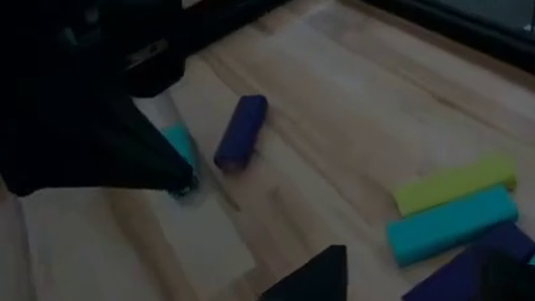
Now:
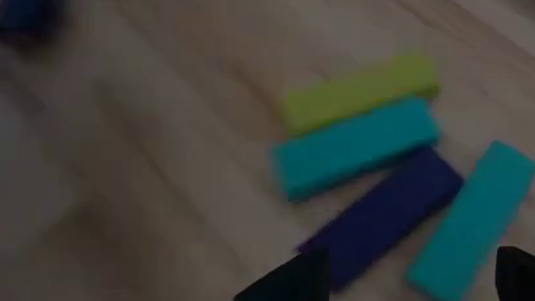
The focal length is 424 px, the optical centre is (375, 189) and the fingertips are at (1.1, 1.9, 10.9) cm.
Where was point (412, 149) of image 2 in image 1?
[496, 223]
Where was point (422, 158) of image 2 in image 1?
[502, 228]
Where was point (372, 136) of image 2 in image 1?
[463, 214]
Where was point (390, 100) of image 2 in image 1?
[477, 190]
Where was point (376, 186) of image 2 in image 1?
[463, 251]
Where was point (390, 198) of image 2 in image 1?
[476, 260]
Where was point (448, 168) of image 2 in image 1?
[525, 238]
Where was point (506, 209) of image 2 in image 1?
out of view
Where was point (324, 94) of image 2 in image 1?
[426, 186]
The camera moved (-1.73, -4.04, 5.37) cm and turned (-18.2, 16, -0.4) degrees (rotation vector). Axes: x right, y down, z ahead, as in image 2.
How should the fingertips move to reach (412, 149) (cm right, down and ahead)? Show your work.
Match in image 1: (496, 223)
Lens distortion: small
With the camera's turn undone = (496, 223) rotated by (18.2, -16, 0.4) degrees = (375, 87)
Shift in y = 87 - 149 = -62 px
Pixels from centre = 87 - 189 = -102 px
Depth = (focal length * move down - pixels from centre * move ahead) / shift = (424 * (-4.04) - (-102) * 5.37) / (-62) = (-1712.96 - (-547.74)) / (-62) = -1165.22 / (-62) = 18.8 cm
Right of the camera = (x - centre x) * depth / focal length = (412 - 375) * 18.8 / 424 = 1.6 cm
Down from the camera = (y - centre y) * depth / focal length = (149 - 189) * 18.8 / 424 = -1.8 cm
Offset = (right, down, depth) - fingertips = (1.6, -1.8, 18.8) - (1.1, 1.9, 10.9) = (0.5, -3.7, 7.9) cm
Between the fingers? no
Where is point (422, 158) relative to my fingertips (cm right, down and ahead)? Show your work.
Match in image 1: (502, 228)
Lens distortion: small
With the camera's turn undone = (502, 228) rotated by (18.2, -16, 0.4) degrees = (381, 92)
Shift in y = 92 - 158 = -66 px
Pixels from centre = 92 - 189 = -97 px
Depth = (focal length * move down - pixels from centre * move ahead) / shift = (424 * (-4.04) - (-97) * 5.37) / (-66) = (-1712.96 - (-520.89)) / (-66) = -1192.07 / (-66) = 18.1 cm
Right of the camera = (x - centre x) * depth / focal length = (422 - 375) * 18.1 / 424 = 2.0 cm
Down from the camera = (y - centre y) * depth / focal length = (158 - 189) * 18.1 / 424 = -1.3 cm
Offset = (right, down, depth) - fingertips = (2.0, -1.3, 18.1) - (1.1, 1.9, 10.9) = (0.9, -3.2, 7.2) cm
Between the fingers? no
